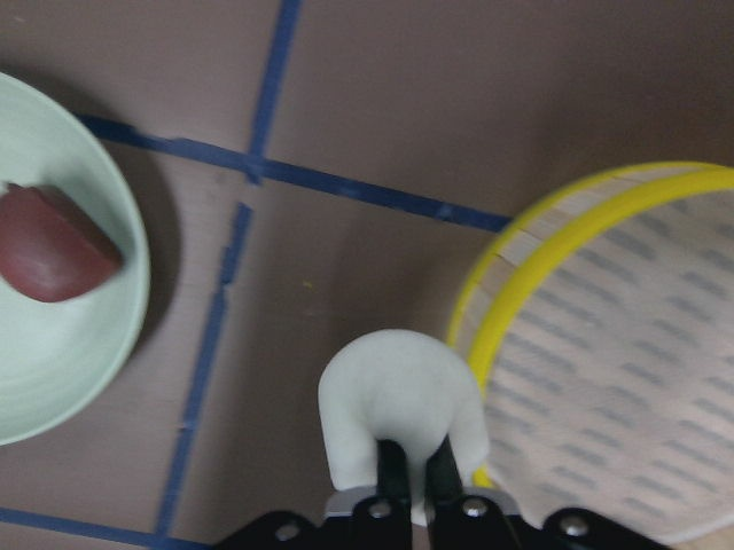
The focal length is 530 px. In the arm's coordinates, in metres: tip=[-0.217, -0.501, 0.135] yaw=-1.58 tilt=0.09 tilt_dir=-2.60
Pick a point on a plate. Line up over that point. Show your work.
Plate: at (62, 350)
Going straight down, the gripper lands at: (380, 329)
Offset right in the picture ≈ -0.175 m
Offset up in the picture ≈ -0.003 m
Picture right, in the arm's axes = (cos(yaw), sin(yaw)) = (cos(-1.58), sin(-1.58)) = (-0.009, -1.000)
Picture up, in the arm's axes = (-sin(yaw), cos(yaw)) = (1.000, -0.009)
Move = offset right × picture right + offset up × picture up = -0.175 × (-0.009, -1.000) + (-0.003) × (1.000, -0.009) = (-0.001, 0.175) m
Target = tip + move = (-0.217, -0.501) + (-0.001, 0.175) = (-0.218, -0.326) m
Distance to move = √((-0.001)² + 0.175²) = 0.175 m
Lined up to begin with (within 0.02 m)? 0.175 ≥ 0.02, so no
